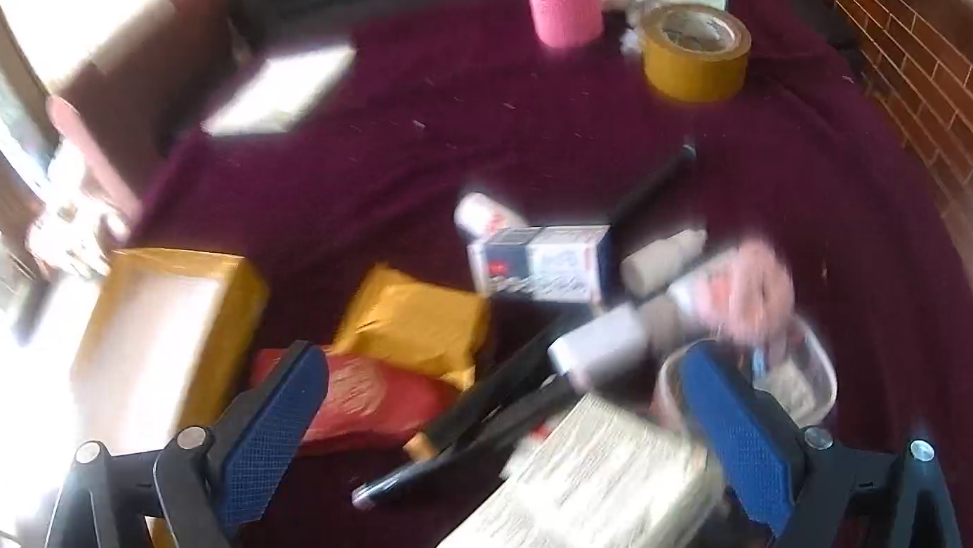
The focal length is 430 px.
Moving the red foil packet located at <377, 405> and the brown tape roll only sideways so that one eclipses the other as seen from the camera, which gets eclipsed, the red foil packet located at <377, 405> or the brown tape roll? The brown tape roll
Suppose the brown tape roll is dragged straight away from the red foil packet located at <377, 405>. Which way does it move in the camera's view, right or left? Right
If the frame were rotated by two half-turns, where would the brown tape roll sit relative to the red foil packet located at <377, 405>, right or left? Right
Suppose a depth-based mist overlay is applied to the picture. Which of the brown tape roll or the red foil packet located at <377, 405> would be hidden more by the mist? The brown tape roll
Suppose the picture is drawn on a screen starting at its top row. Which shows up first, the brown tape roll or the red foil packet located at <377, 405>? The brown tape roll
